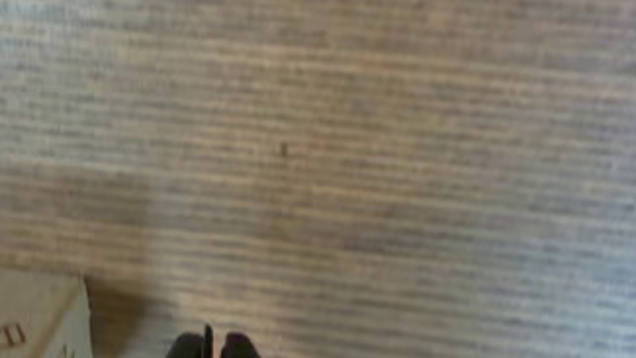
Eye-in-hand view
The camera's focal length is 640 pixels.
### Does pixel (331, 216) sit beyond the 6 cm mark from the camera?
Yes

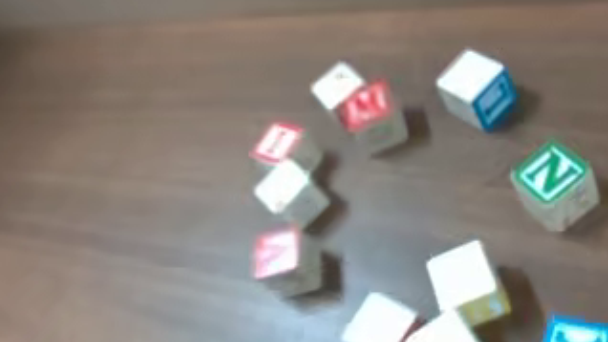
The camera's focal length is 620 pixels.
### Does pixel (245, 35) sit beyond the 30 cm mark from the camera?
Yes

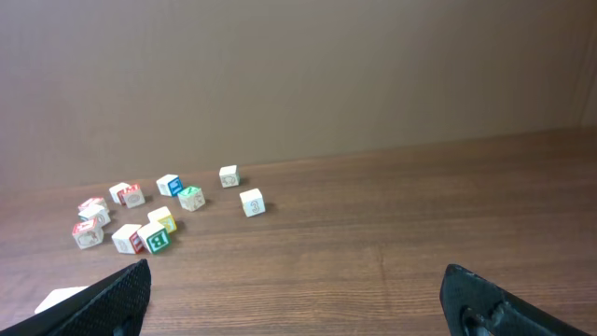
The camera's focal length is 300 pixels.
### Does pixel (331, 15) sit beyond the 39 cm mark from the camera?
Yes

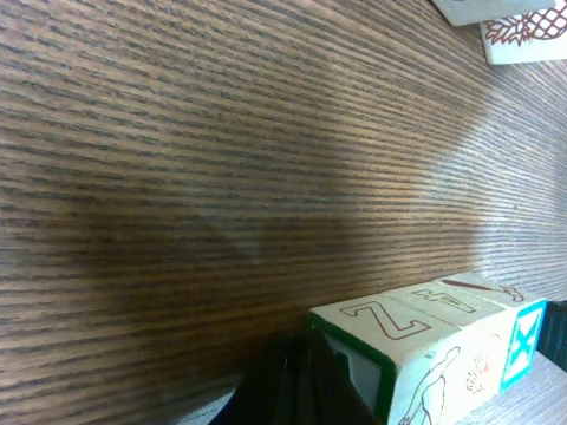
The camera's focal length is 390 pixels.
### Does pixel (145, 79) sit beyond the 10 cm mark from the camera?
No

